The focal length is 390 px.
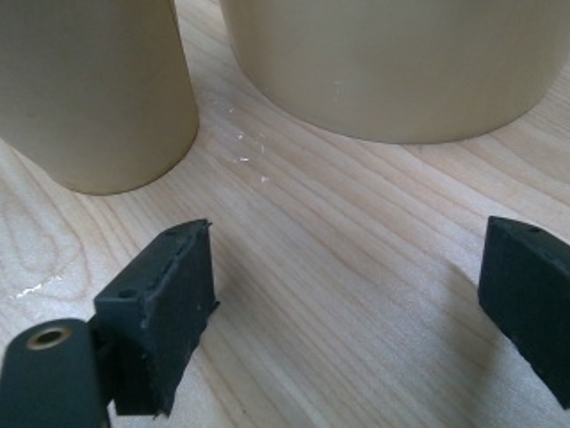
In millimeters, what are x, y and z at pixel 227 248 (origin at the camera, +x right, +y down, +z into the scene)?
(-16, 10, 113)

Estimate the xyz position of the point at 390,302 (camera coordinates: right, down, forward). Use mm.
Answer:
(28, 24, 102)

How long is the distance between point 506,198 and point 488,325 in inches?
1.62

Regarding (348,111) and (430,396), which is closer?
(430,396)

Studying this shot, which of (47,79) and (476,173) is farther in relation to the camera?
(476,173)

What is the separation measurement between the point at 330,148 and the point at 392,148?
0.82 inches

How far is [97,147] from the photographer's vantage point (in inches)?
4.14

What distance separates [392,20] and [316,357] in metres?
0.084

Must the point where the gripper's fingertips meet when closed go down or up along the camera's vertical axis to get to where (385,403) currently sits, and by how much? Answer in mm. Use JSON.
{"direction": "down", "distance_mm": 39}

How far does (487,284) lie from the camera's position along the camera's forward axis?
8.6 cm

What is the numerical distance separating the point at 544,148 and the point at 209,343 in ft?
0.397

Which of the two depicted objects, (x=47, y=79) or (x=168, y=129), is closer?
(x=47, y=79)

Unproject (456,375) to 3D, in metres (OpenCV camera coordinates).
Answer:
(0.042, 0.040, 0.092)

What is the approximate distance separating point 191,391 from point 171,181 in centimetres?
6.3

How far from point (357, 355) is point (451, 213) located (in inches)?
2.02

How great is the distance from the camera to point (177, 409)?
9.3 cm

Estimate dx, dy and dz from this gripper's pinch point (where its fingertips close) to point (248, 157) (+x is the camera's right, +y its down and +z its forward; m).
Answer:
(-0.029, -0.025, 0.017)

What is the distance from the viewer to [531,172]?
0.119m

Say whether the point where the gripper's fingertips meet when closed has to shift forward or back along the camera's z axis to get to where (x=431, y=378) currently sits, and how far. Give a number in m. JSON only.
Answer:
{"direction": "back", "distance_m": 0.020}

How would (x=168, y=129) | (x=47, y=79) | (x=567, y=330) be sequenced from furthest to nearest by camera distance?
(x=168, y=129) > (x=47, y=79) > (x=567, y=330)

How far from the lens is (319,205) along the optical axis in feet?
0.387

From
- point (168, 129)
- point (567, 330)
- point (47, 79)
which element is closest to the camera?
point (567, 330)

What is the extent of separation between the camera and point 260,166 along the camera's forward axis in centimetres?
12.7

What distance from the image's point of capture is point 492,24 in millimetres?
89

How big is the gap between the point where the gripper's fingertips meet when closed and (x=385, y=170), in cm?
2.8

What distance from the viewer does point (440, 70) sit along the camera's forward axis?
0.101m

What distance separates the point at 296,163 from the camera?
0.127 metres
